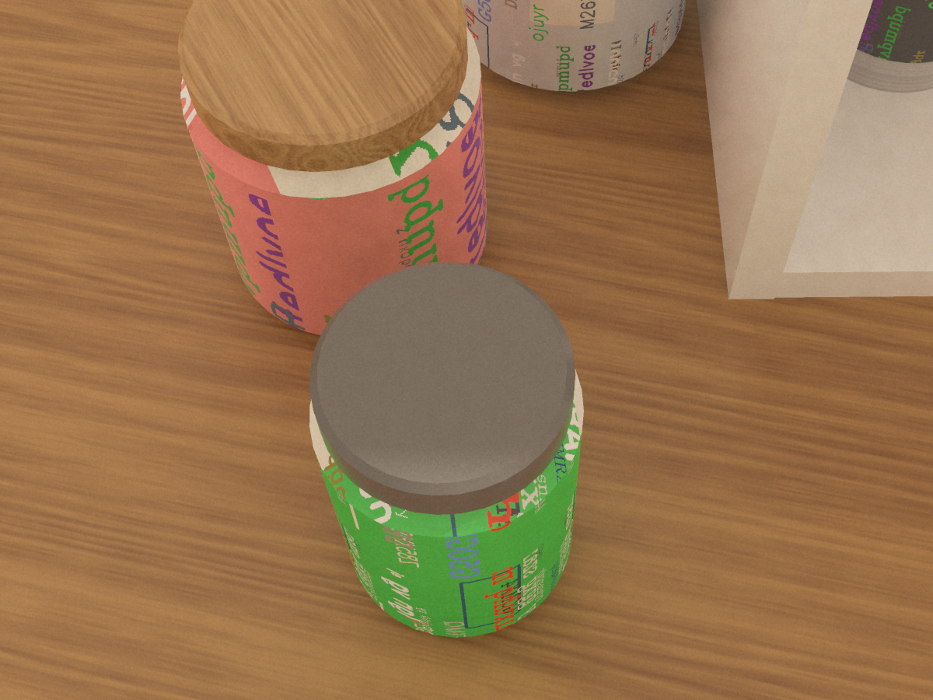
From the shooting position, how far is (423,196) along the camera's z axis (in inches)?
13.88

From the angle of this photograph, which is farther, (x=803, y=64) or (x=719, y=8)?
(x=719, y=8)

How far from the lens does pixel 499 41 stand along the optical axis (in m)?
0.44

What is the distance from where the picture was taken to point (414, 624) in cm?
35.1

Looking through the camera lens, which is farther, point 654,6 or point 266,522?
point 654,6

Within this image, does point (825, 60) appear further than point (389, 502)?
Yes

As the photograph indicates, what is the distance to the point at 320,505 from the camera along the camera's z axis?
382 millimetres

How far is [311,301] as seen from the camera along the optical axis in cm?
38.7

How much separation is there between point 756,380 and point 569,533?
9.3cm

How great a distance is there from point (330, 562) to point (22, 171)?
0.19 meters

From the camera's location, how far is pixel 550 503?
0.30 m

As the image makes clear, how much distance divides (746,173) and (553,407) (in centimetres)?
13.6

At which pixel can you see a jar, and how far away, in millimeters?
(336, 141), 324 millimeters

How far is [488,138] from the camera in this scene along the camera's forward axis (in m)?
0.45

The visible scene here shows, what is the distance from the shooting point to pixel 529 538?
0.30 meters

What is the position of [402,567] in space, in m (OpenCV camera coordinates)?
(-0.016, 0.054, 0.310)

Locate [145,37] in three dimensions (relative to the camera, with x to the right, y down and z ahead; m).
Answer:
(-0.124, -0.120, 0.481)

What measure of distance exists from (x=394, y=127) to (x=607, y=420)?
0.12 meters
